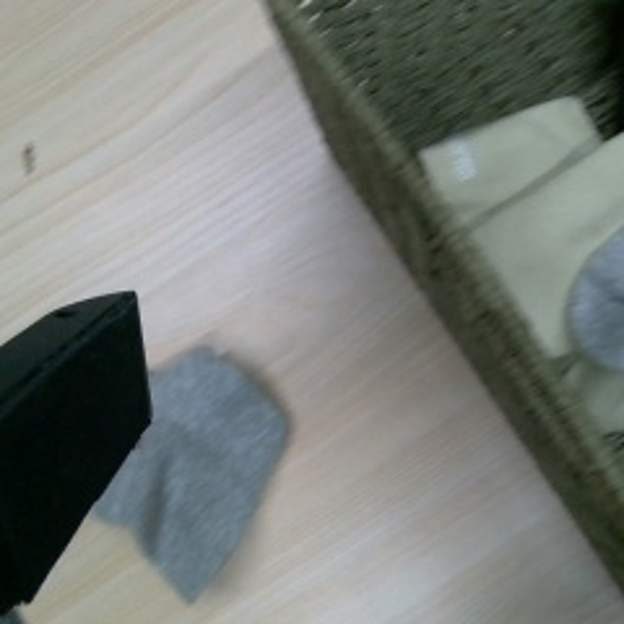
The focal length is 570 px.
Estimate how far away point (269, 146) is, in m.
0.269
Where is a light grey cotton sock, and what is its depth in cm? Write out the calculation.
Location: (183, 492)
Edges: (151, 556), (237, 367)
Size in pixels = √((237 − 151)² + (556 − 367)²) = 208 px
Actual size ≈ 8.6 cm
Depth = focal length × actual size / size in pixels = 570 × 8.6 / 208 = 23.6 cm
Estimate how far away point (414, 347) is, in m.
0.256
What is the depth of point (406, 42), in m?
0.226
